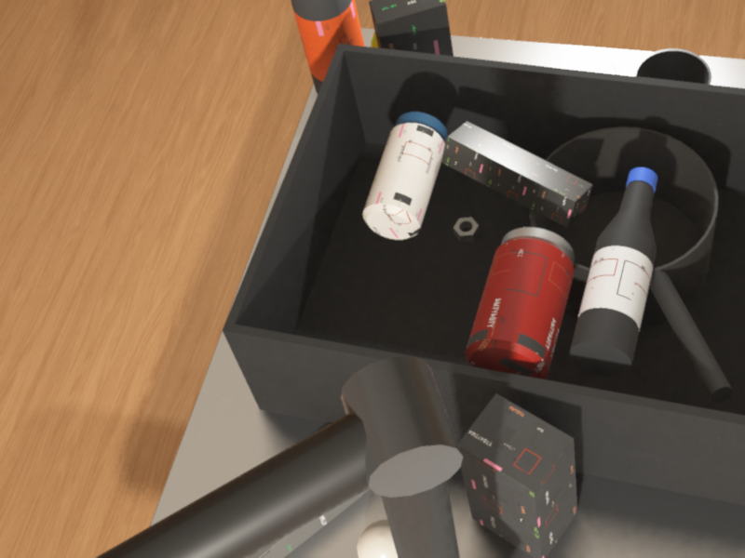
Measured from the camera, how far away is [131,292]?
7.988ft

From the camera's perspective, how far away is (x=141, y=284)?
8.013 ft

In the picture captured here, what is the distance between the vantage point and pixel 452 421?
52.46 inches

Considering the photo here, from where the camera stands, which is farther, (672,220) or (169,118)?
(169,118)

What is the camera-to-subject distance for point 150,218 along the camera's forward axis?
2.529 metres

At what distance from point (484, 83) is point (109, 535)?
3.611ft

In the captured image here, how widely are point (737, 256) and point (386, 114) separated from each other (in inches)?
17.61

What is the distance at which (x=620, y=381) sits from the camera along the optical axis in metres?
1.395

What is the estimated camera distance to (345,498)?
81.2 centimetres

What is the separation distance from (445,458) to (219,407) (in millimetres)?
692

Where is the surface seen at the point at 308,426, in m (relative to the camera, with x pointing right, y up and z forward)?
(-0.070, -0.163, 1.426)

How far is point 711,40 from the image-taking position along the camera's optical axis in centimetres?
256.5

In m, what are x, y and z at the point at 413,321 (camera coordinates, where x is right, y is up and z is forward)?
(0.047, -0.048, 1.478)

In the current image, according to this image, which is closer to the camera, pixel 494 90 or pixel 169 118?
pixel 494 90

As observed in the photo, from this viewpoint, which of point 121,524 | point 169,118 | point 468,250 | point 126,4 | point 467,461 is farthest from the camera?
point 126,4

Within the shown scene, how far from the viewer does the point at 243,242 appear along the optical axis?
2.461m

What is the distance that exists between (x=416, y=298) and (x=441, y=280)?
37 millimetres
